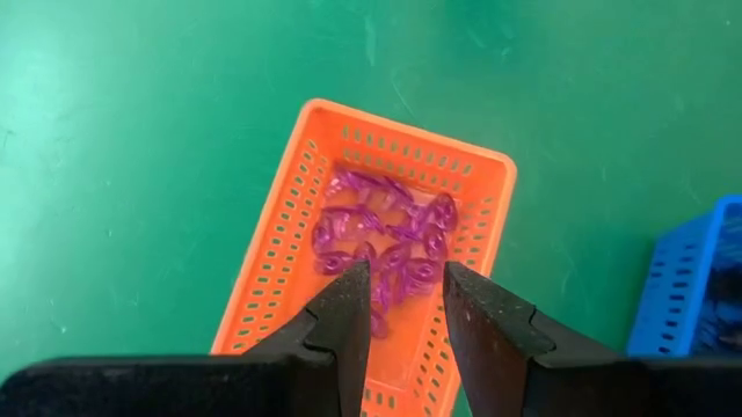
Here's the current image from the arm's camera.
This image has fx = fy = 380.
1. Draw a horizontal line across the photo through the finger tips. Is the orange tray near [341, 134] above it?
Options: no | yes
yes
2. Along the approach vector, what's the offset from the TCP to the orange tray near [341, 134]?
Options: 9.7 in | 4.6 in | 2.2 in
4.6 in
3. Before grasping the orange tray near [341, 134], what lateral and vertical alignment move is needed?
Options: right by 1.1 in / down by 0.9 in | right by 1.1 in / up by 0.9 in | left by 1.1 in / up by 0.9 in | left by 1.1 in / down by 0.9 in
left by 1.1 in / up by 0.9 in
